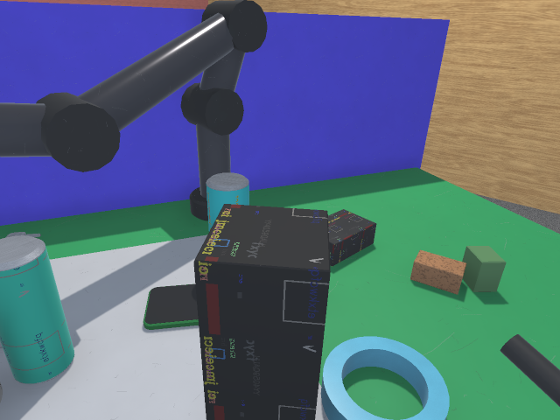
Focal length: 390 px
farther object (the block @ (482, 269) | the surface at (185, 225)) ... the surface at (185, 225)
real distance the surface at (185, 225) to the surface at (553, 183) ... 257.6 centimetres
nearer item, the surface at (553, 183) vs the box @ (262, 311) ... the box @ (262, 311)
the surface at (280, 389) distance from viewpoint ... 25.6 centimetres
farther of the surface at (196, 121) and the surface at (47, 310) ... the surface at (196, 121)
